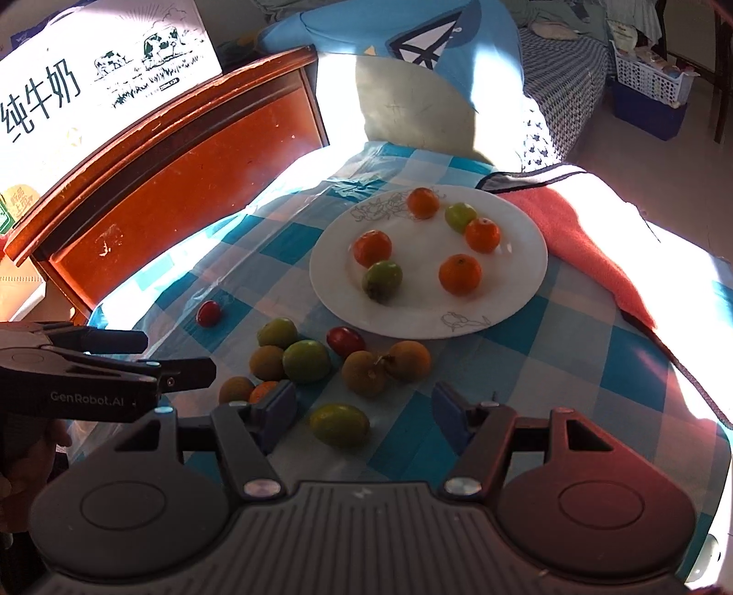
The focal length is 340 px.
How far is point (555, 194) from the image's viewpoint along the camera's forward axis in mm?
285

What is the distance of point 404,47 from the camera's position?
1.068ft

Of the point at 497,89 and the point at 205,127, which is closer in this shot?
the point at 497,89

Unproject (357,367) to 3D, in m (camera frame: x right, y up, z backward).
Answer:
(-0.003, -0.037, -0.207)

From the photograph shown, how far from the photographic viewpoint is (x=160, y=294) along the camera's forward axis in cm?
35.4

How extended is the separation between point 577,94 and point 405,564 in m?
0.994

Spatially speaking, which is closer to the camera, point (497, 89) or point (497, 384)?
point (497, 384)

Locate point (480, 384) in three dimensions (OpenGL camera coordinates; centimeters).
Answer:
(7.6, -4.9, -20.6)

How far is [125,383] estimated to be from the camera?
0.373ft

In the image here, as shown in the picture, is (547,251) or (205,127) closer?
(547,251)

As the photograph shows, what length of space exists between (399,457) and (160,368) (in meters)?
0.143

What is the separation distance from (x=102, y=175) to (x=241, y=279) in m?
0.202

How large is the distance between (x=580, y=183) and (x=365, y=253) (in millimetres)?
227

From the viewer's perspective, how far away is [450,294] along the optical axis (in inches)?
9.83

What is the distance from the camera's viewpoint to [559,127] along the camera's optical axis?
0.527m

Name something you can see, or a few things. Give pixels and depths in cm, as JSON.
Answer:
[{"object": "green fruit", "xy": [340, 424], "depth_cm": 18.7}, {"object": "plate", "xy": [522, 279], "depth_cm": 23.6}]

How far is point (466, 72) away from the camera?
30.8 centimetres

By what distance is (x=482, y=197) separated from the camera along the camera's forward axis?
1.036ft
